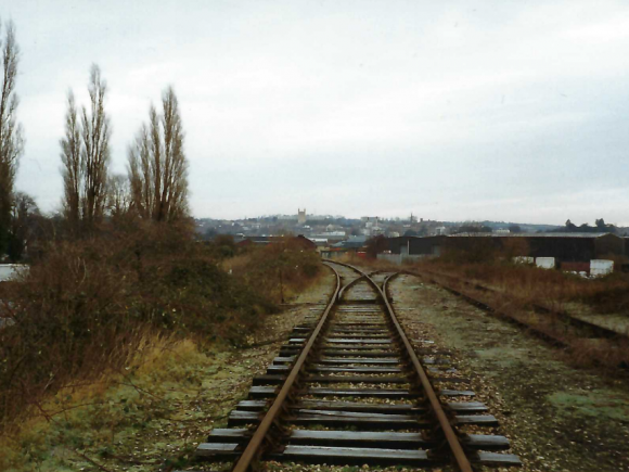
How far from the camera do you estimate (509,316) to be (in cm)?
1175

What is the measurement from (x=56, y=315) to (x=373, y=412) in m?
4.10

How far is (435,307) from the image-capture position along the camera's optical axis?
14.6 meters

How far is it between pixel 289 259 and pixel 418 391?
21.0 metres

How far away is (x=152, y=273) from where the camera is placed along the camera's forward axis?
1019 cm

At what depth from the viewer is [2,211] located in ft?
89.4

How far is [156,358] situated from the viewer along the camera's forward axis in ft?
23.7

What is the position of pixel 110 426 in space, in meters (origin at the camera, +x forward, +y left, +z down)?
(5.07, 2.02, 1.89)

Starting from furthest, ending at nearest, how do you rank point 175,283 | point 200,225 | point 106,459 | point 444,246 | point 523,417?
point 444,246 > point 200,225 > point 175,283 > point 523,417 > point 106,459

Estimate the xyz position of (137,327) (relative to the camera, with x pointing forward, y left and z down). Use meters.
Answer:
(7.76, 2.68, 1.38)

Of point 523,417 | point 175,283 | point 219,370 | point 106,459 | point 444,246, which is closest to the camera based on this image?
point 106,459

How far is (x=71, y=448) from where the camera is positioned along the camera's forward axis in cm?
456

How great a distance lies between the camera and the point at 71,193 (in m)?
26.0

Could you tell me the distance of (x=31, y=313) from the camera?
6.28 metres

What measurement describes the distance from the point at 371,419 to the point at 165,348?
3673 millimetres

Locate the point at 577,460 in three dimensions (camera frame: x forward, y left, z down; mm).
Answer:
(4186, -2156, 1841)

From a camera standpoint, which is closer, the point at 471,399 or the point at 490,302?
the point at 471,399

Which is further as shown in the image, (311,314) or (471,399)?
(311,314)

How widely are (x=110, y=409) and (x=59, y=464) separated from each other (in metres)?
1.30

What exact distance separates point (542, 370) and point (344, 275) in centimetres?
2148

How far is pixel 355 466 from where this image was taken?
13.2 ft

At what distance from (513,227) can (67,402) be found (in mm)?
73187

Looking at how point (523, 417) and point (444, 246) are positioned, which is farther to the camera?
point (444, 246)
